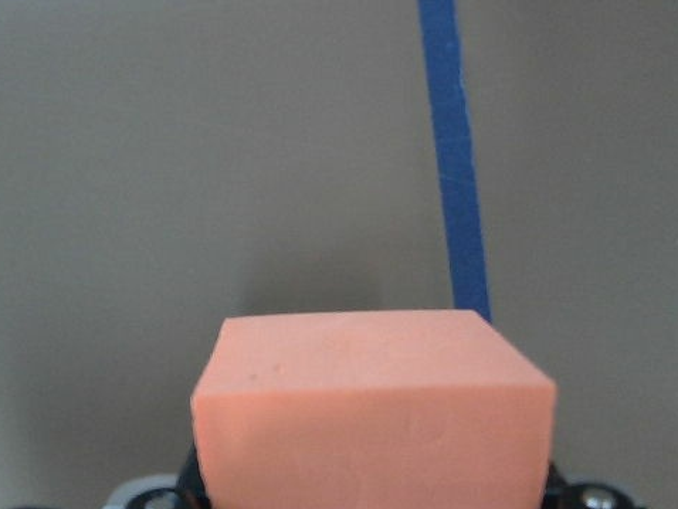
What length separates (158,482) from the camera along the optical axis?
11.8 cm

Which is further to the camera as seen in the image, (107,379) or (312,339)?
(107,379)

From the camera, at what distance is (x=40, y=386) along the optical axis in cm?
19.4

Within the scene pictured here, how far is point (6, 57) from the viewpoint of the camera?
0.600ft

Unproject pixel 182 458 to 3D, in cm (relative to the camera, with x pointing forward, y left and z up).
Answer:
(19.7, 4.8, -6.2)

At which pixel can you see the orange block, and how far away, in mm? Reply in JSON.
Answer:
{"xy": [373, 440], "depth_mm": 119}

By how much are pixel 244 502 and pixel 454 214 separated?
0.106 metres

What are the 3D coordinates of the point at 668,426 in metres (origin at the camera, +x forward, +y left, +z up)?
(0.199, -0.098, -0.051)

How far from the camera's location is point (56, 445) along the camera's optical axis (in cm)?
19.6

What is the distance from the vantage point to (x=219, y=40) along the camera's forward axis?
0.183 meters

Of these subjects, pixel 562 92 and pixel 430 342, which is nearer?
pixel 430 342

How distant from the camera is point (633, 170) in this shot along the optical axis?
0.190 m

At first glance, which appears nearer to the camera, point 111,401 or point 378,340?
point 378,340

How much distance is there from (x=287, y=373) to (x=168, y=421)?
0.086m

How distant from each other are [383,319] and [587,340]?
6.9 centimetres

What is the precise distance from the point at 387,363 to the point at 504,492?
0.104 ft

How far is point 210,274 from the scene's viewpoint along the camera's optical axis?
7.52 inches

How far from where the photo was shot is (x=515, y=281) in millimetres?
193
